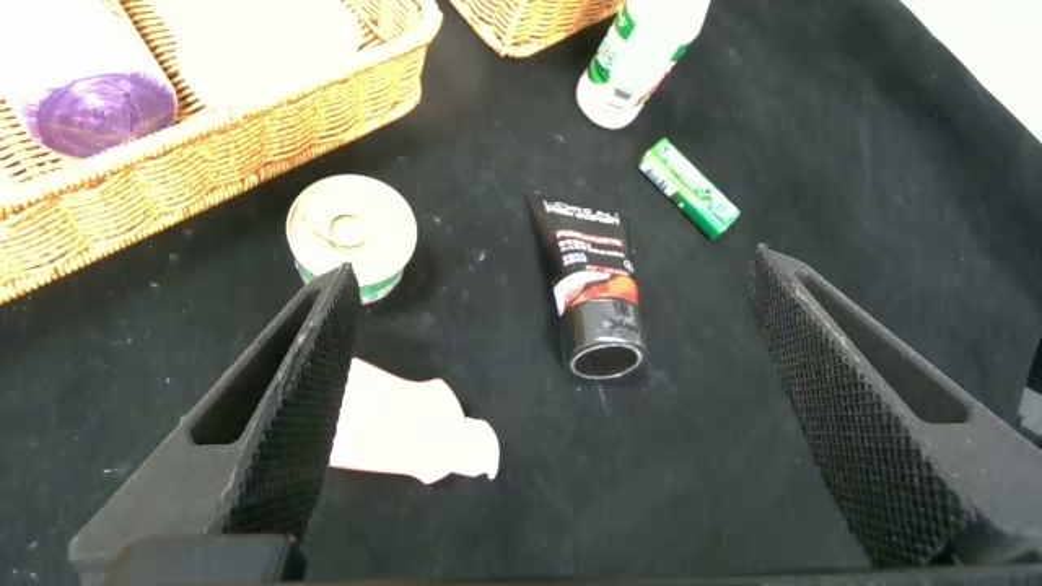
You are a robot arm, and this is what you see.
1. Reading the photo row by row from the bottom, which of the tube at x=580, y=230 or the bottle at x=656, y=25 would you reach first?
The tube
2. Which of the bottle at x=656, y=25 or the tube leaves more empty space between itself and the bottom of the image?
The bottle
